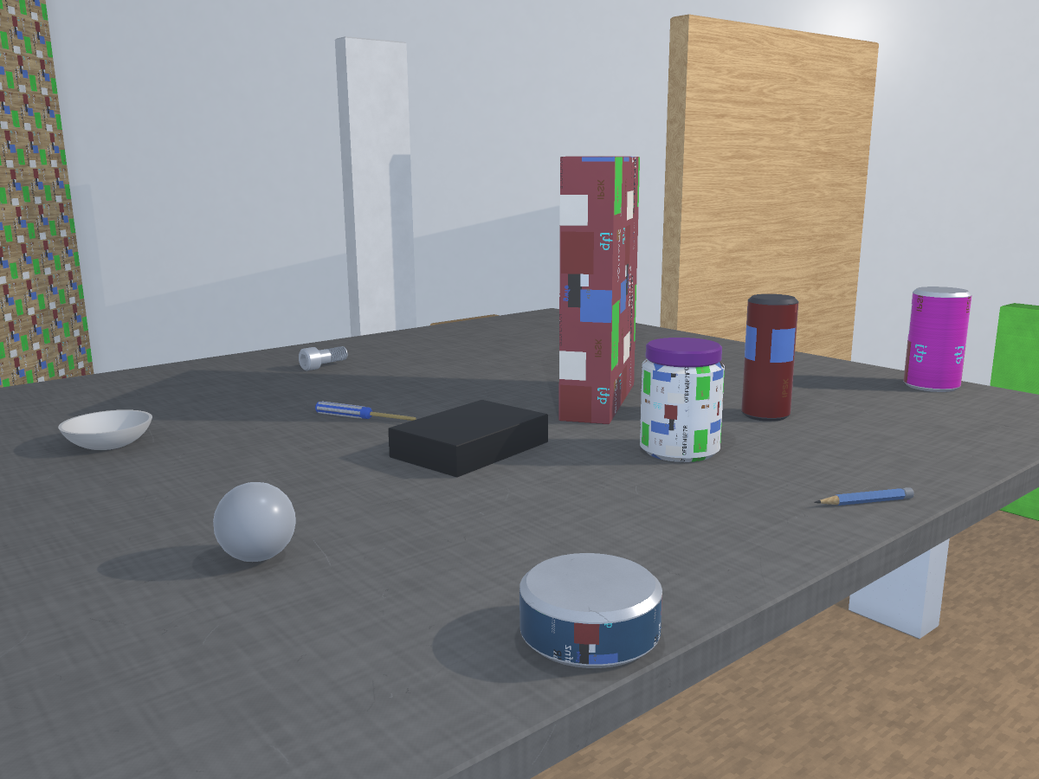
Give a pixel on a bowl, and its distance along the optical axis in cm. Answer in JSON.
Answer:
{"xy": [106, 425], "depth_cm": 93.5}

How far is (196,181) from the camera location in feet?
13.923

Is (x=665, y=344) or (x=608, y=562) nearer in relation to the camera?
(x=608, y=562)

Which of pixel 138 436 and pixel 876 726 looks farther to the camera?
pixel 876 726

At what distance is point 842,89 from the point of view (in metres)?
2.395

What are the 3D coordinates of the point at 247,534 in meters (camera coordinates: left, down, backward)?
(0.187, 0.100, -0.610)

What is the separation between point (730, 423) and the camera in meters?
0.966

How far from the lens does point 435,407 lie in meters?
1.038

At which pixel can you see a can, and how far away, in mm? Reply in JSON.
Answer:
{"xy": [590, 610], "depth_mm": 495}

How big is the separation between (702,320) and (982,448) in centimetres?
134.0

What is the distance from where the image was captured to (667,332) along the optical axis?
4.844ft

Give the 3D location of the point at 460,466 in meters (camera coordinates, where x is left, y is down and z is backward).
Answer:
(0.054, 0.070, -0.806)

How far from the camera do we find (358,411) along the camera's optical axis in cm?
98.7

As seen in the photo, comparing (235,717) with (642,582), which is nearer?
(235,717)

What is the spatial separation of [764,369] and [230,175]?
378.7 cm

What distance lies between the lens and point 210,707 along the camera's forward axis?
0.468 m

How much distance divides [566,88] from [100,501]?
3.588 meters

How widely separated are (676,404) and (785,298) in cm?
21.9

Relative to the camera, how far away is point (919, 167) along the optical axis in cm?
393.6
